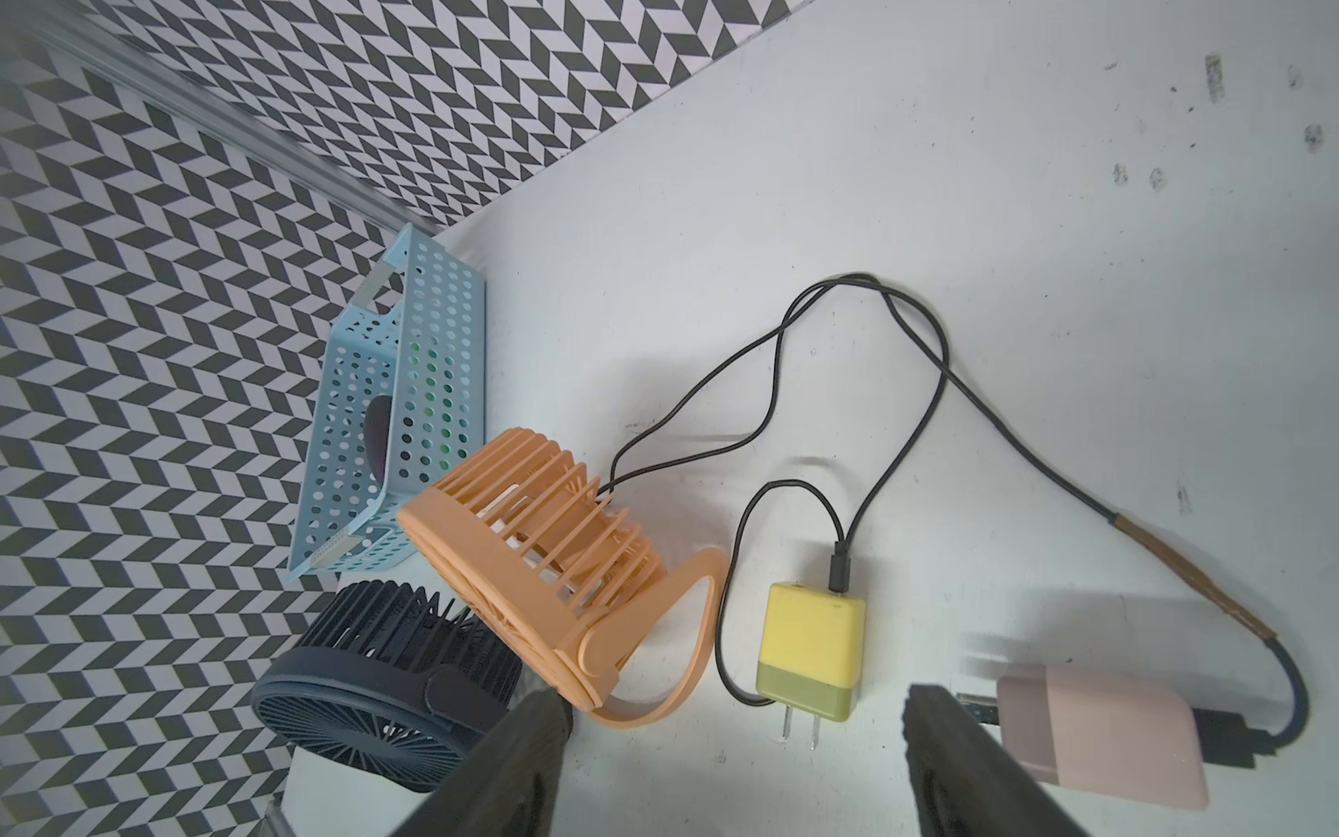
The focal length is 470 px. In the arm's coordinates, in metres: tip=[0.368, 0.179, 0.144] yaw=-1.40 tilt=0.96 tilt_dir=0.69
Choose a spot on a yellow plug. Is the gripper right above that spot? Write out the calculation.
Yellow plug: pixel (808, 642)
Where the gripper would land: (892, 654)
Gap right in the picture ≈ -0.023 m
Gap up in the picture ≈ 0.005 m
Picture right, in the arm's axes = (cos(yaw), sin(yaw)) = (cos(-1.40), sin(-1.40)) = (0.170, -0.985)
Picture up, in the arm's axes = (-sin(yaw), cos(yaw)) = (0.985, 0.170)
Move = gap right * picture right + gap up * picture up = -0.023 * (0.170, -0.985) + 0.005 * (0.985, 0.170) = (0.001, 0.024) m
New position = tip + move = (0.368, 0.179) + (0.001, 0.024) = (0.369, 0.203) m
Length of the move = sqrt(0.001^2 + 0.024^2) = 0.024 m
Lined up (within 0.02 m)? 0.024 >= 0.02, so no
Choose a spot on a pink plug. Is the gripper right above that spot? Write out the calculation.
Pink plug: pixel (1102, 732)
Where the gripper would land: (892, 654)
Gap right in the picture ≈ 0.065 m
Gap up in the picture ≈ -0.014 m
Picture right, in the arm's axes = (cos(yaw), sin(yaw)) = (cos(-1.40), sin(-1.40)) = (0.170, -0.985)
Picture up, in the arm's axes = (-sin(yaw), cos(yaw)) = (0.985, 0.170)
Move = gap right * picture right + gap up * picture up = 0.065 * (0.170, -0.985) + (-0.014) * (0.985, 0.170) = (-0.003, -0.066) m
New position = tip + move = (0.368, 0.179) + (-0.003, -0.066) = (0.365, 0.113) m
Length of the move = sqrt((-0.003)^2 + (-0.066)^2) = 0.066 m
Lined up (within 0.02 m)? 0.066 >= 0.02, so no
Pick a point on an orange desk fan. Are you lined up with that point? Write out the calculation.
Orange desk fan: pixel (535, 573)
Where the gripper would land: (892, 654)
Gap right in the picture ≈ -0.104 m
Gap up in the picture ≈ 0.027 m
Picture right, in the arm's axes = (cos(yaw), sin(yaw)) = (cos(-1.40), sin(-1.40)) = (0.170, -0.985)
Picture up, in the arm's axes = (-sin(yaw), cos(yaw)) = (0.985, 0.170)
Move = gap right * picture right + gap up * picture up = -0.104 * (0.170, -0.985) + 0.027 * (0.985, 0.170) = (0.009, 0.107) m
New position = tip + move = (0.368, 0.179) + (0.009, 0.107) = (0.377, 0.286) m
Length of the move = sqrt(0.009^2 + 0.107^2) = 0.107 m
Lined up (within 0.02 m)? 0.107 >= 0.02, so no
